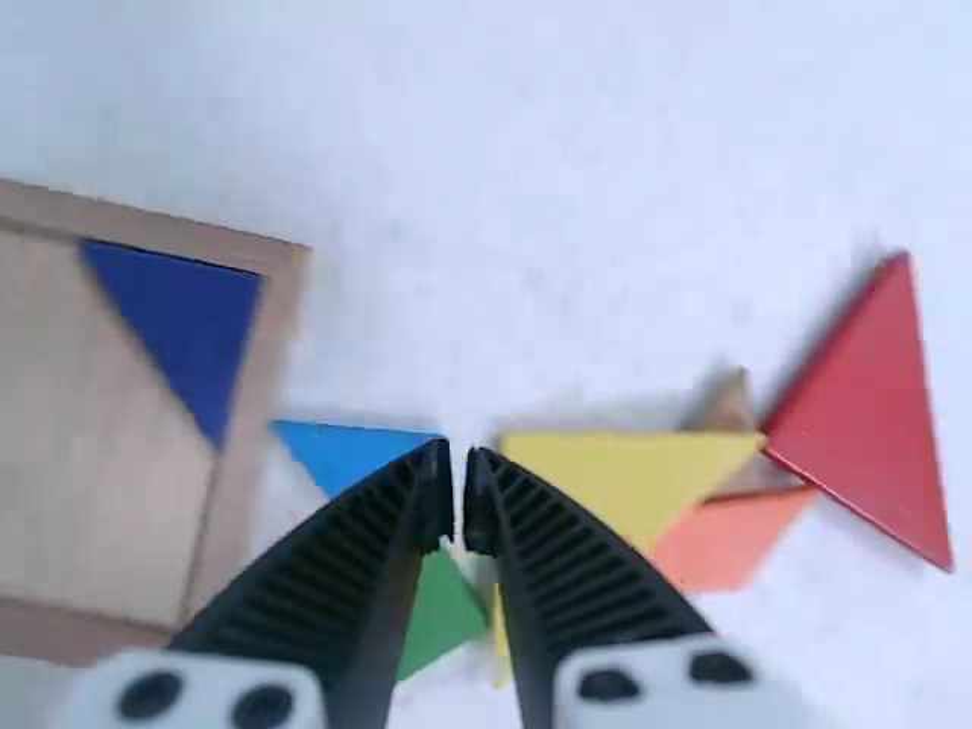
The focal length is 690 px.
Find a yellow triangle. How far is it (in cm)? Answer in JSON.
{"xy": [635, 479], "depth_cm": 18.9}
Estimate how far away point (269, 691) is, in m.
0.073
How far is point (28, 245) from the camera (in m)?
0.188
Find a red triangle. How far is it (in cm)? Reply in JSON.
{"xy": [852, 426], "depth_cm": 18.5}
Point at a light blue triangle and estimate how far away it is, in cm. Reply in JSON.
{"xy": [339, 454], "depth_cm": 19.2}
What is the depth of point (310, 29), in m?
0.191
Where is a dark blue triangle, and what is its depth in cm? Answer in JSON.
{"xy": [187, 307], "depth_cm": 18.7}
